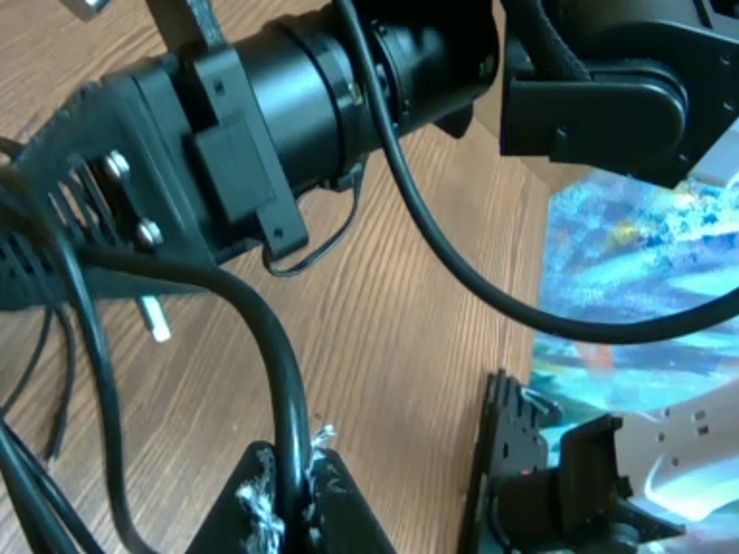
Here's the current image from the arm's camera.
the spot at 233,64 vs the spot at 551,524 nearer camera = spot at 233,64
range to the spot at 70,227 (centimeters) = 18
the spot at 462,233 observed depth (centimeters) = 76
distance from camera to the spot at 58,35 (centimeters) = 50
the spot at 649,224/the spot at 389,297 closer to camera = spot at 389,297
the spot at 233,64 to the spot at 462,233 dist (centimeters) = 61
